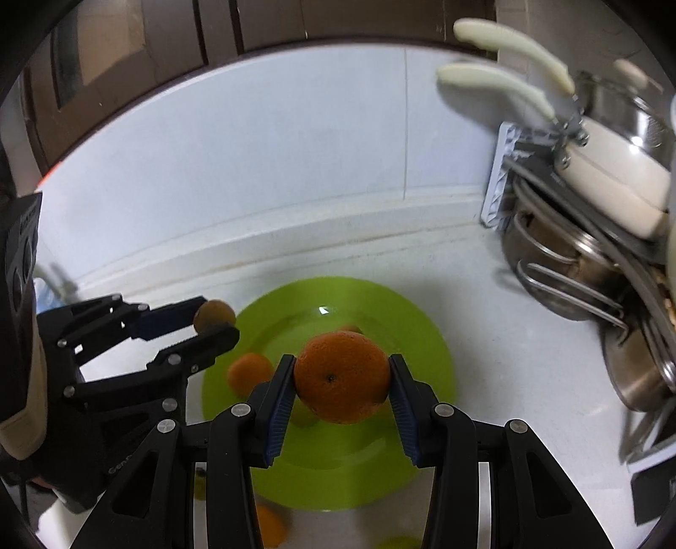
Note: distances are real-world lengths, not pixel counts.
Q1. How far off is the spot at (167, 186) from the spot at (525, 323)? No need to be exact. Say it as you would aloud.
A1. four hundred thirty-eight millimetres

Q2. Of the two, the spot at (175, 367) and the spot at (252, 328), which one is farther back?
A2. the spot at (252, 328)

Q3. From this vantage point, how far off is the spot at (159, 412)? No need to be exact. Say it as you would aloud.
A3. eighty millimetres

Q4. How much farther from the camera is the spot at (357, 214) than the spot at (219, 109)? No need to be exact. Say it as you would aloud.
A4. one hundred seventeen millimetres

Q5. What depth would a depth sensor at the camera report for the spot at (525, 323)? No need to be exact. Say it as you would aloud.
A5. two hundred thirty-four millimetres

